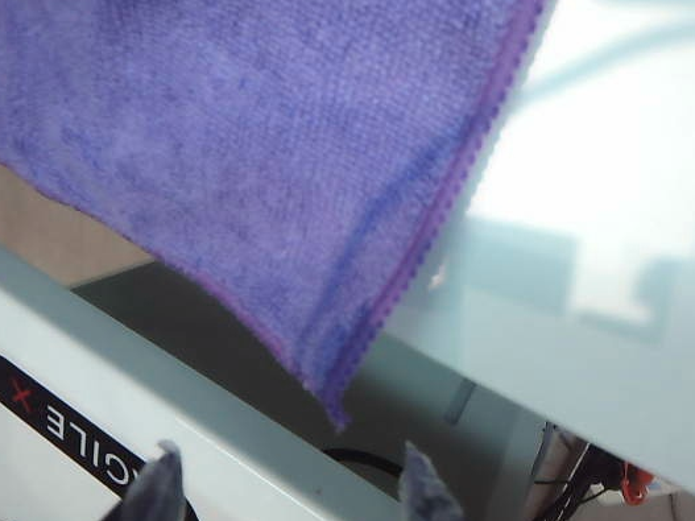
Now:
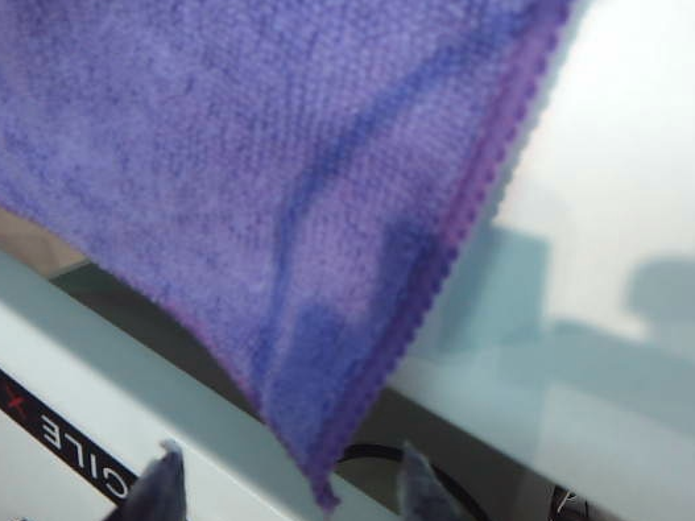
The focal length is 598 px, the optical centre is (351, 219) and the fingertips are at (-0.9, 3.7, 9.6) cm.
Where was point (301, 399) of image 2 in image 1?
[320, 335]
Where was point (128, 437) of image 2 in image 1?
[135, 424]
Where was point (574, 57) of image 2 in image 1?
[540, 57]
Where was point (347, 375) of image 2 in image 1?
[360, 310]
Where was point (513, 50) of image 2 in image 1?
[497, 51]
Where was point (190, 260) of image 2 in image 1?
[223, 234]
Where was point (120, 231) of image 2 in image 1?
[163, 210]
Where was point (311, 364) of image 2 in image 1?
[328, 309]
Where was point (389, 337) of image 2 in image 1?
[397, 276]
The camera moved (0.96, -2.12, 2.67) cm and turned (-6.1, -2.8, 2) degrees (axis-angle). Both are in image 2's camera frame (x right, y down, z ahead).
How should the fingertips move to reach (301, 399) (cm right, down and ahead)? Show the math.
Match in image 1: (320, 335)
Lens distortion: small
Corrected for the turn = (320, 335) rotated by (6.1, 2.8, -2) degrees = (352, 270)
Shift in y = 270 - 399 = -129 px
Pixels from centre = 270 - 219 = 51 px
Depth = (focal length * move down - pixels from centre * move ahead) / shift = (598 * (-2.12) - 51 * 2.67) / (-129) = (-1267.76 - 136.17) / (-129) = -1403.93 / (-129) = 10.9 cm
Right of the camera = (x - centre x) * depth / focal length = (301 - 351) * 10.9 / 598 = -0.9 cm
Down from the camera = (y - centre y) * depth / focal length = (399 - 219) * 10.9 / 598 = 3.3 cm
Offset = (right, down, depth) - fingertips = (-0.9, 3.3, 10.9) - (-0.9, 3.7, 9.6) = (0.0, -0.4, 1.3) cm
Is that point where the fingertips would close? maybe
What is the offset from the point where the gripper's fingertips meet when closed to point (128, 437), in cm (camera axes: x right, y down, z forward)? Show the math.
Match in image 1: (135, 424)
Lens distortion: small
Corrected for the turn = (135, 424) rotated by (6.1, 2.8, -2) degrees = (179, 359)
Shift in y = 359 - 437 = -78 px
Pixels from centre = 359 - 219 = 140 px
Depth = (focal length * move down - pixels from centre * move ahead) / shift = (598 * (-2.12) - 140 * 2.67) / (-78) = (-1267.76 - 373.8) / (-78) = -1641.56 / (-78) = 21.0 cm
Right of the camera = (x - centre x) * depth / focal length = (128 - 351) * 21.0 / 598 = -7.8 cm
Down from the camera = (y - centre y) * depth / focal length = (437 - 219) * 21.0 / 598 = 7.7 cm
Offset = (right, down, depth) - fingertips = (-7.8, 7.7, 21.0) - (-0.9, 3.7, 9.6) = (-6.9, 4.0, 11.4) cm
Is that point where the fingertips would close? no
